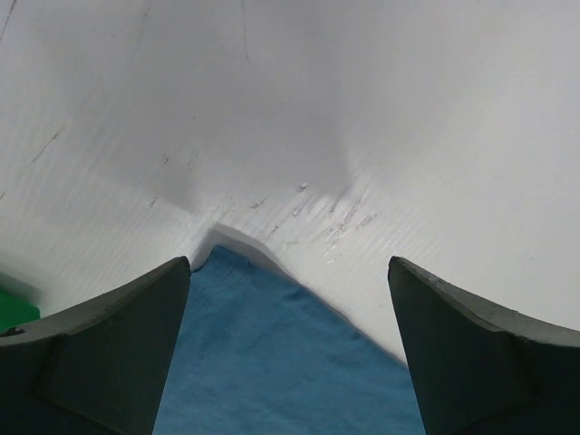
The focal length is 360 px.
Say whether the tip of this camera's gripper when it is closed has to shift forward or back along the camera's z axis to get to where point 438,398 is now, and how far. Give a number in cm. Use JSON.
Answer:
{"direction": "back", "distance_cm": 4.9}

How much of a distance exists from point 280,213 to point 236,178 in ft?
0.092

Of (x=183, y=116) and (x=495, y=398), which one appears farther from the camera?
(x=183, y=116)

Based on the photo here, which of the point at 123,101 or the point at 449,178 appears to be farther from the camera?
the point at 449,178

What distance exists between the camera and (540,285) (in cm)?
22.7

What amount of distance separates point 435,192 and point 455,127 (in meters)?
0.034

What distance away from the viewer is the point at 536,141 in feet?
0.576

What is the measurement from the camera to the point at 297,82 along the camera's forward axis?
0.479ft

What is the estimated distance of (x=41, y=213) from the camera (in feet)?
0.522

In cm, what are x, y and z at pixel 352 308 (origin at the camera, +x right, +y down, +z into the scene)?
(3.9, 4.8, 21.5)

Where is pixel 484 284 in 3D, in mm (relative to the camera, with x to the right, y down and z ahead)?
(122, 34, 220)

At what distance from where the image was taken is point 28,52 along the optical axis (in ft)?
0.420

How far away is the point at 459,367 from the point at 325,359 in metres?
0.156

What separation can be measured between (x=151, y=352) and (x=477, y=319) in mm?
92

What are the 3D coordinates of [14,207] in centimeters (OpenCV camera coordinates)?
(-11.9, -1.0, 15.6)

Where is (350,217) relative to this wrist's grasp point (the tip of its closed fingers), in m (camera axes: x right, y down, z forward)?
(0.033, -0.023, 0.033)

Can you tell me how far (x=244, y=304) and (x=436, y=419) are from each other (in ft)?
0.395

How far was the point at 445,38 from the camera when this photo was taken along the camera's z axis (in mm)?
145

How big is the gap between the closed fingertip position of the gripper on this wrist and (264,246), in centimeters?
3.8

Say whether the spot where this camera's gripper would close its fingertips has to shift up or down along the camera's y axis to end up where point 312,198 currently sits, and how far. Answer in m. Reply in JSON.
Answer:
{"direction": "up", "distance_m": 0.032}

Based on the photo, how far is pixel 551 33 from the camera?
5.92 inches

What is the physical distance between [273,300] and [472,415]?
0.432 feet

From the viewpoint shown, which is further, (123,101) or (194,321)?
(194,321)

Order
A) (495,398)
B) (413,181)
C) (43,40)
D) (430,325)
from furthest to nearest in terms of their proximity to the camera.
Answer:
(413,181), (43,40), (430,325), (495,398)

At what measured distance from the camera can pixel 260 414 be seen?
25.3cm

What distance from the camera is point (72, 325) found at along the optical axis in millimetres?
80

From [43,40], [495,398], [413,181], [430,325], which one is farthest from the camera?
[413,181]
